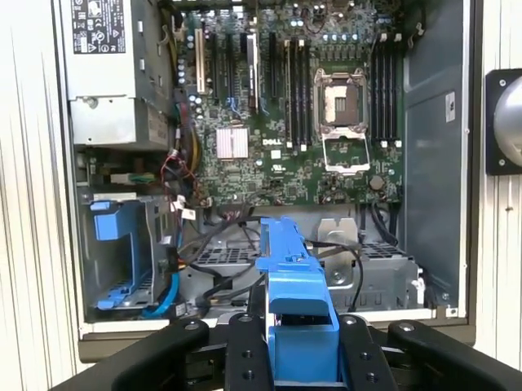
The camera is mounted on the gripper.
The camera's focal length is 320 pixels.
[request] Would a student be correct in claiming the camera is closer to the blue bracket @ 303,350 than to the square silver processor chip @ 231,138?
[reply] Yes
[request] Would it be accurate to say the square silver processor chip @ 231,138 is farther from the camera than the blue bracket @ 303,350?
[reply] Yes
